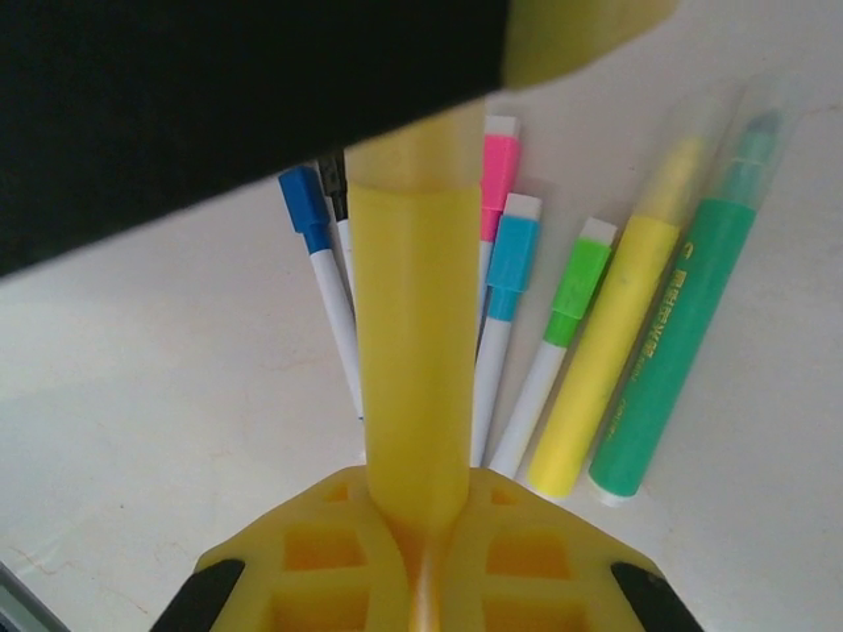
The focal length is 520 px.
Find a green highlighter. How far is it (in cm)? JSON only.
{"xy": [768, 112], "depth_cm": 14.8}
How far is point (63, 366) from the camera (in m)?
0.291
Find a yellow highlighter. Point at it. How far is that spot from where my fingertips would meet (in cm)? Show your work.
Where the fingertips would meet: at (426, 501), depth ≈ 9.4 cm
Yellow highlighter: at (660, 216), depth ≈ 15.6 cm
Ahead = object depth - fingertip depth = 15.6 - 9.4 = 6.2 cm
Right of the fingertips ≈ 7.2 cm
Down from the fingertips ≈ -6.4 cm
Straight-line distance = √(ahead² + right² + down²) = √(6.2² + 7.2² + (-6.4)²) = 11.5 cm
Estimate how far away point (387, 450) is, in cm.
7.1
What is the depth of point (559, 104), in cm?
17.1
